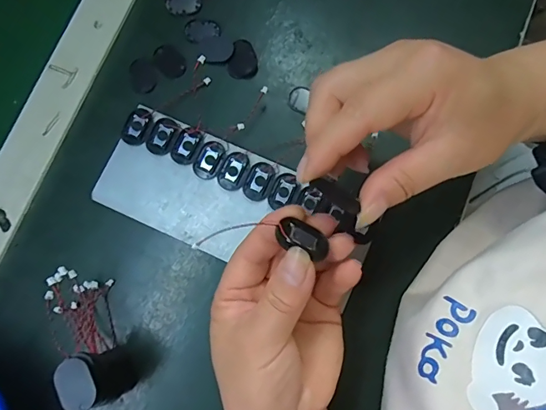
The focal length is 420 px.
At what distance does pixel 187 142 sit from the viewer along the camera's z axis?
1.015ft

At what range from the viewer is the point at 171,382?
0.287 metres

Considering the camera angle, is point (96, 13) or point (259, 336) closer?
point (259, 336)

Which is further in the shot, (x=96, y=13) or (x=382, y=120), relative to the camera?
(x=96, y=13)

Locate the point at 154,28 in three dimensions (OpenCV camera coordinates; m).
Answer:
(-0.094, -0.140, 0.334)

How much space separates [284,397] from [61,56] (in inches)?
11.90

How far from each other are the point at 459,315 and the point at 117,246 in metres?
0.226

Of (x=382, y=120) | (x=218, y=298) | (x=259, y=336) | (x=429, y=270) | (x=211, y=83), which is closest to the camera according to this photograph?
(x=382, y=120)

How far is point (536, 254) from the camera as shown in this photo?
21.5 cm

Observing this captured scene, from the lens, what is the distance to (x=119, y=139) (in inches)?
12.42

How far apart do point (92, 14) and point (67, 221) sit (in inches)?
6.69

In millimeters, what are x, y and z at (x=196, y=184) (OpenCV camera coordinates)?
(-56, -15, 307)

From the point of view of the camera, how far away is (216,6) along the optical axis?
0.337m

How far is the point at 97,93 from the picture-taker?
32.8cm

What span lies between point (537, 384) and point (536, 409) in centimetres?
1.2

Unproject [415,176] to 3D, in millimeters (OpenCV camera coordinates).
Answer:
(68, -14, 201)

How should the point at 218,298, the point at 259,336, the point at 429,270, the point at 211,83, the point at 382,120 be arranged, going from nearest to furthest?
the point at 382,120
the point at 259,336
the point at 218,298
the point at 429,270
the point at 211,83

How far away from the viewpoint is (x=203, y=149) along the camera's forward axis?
310mm

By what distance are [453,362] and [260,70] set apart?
238mm

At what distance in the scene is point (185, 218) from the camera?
0.302 meters

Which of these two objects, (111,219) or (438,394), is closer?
(438,394)

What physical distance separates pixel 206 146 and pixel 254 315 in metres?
0.145

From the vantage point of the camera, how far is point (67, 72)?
1.088 feet
